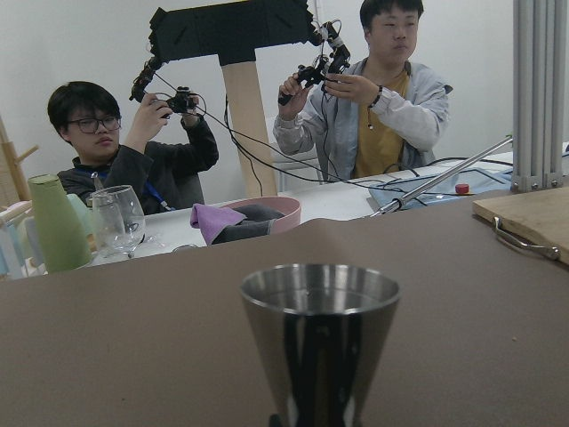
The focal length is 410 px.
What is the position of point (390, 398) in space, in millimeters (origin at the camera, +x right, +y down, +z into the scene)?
(71, 122, 278)

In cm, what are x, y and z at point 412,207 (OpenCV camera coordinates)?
(27.4, -1.8, 89.3)

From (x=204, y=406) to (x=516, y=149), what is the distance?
0.574 m

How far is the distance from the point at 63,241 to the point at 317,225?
396 millimetres

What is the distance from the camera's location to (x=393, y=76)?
137.3cm

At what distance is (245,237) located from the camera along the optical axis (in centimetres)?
68.2

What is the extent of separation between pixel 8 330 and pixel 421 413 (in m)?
0.435

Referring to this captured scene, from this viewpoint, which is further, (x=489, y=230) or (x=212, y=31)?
(x=212, y=31)

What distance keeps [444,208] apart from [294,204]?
0.288 metres

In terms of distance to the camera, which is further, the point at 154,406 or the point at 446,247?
the point at 446,247

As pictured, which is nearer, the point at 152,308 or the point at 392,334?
the point at 392,334

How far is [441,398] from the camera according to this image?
0.270 metres

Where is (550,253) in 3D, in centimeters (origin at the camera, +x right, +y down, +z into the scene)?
(27.1, 3.8, 42.0)

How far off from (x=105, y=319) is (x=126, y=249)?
26.0 cm

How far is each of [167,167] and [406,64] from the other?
891mm

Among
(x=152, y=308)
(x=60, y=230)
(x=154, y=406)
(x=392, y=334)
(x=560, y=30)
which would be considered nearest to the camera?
(x=154, y=406)

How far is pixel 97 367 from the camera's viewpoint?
1.181ft

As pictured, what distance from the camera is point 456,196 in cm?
88.7

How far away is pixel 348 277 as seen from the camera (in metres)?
0.134

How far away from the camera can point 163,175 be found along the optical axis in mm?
1416

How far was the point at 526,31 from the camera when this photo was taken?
1.845 feet

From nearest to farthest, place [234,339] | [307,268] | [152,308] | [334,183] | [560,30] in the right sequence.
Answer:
1. [307,268]
2. [234,339]
3. [152,308]
4. [560,30]
5. [334,183]

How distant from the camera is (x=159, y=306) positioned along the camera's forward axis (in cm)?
45.4
